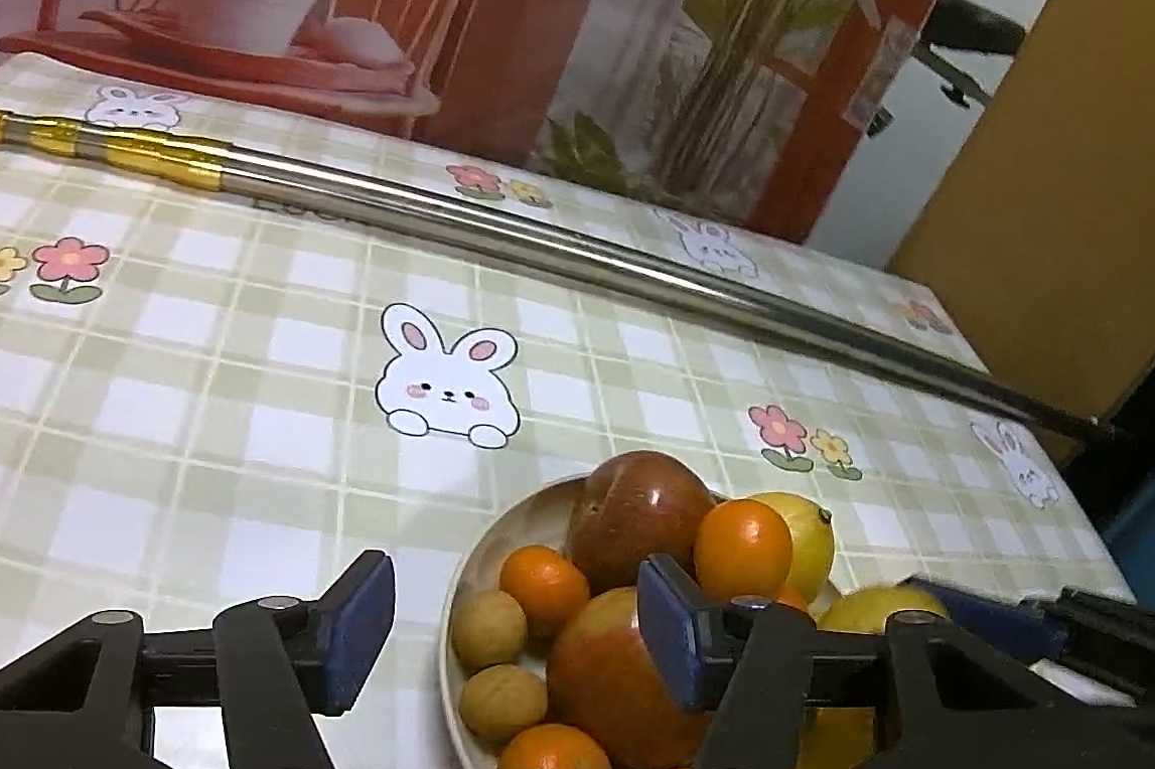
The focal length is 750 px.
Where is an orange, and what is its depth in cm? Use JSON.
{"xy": [540, 579], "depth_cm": 25.1}
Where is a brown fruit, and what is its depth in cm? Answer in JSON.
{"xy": [640, 506], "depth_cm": 25.8}
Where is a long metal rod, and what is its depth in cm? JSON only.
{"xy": [193, 161], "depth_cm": 39.7}
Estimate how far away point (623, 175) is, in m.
0.807
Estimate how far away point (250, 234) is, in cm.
39.4
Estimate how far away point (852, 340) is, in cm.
50.3
